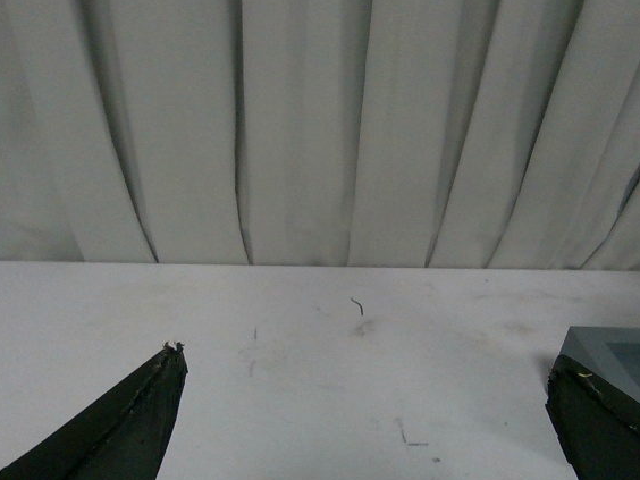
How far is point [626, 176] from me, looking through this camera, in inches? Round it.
21 in
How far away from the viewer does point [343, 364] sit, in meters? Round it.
0.46 m
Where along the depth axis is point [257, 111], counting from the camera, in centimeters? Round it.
48 cm
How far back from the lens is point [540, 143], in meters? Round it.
0.51 m
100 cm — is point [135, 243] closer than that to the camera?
yes
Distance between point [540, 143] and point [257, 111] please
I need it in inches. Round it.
12 in
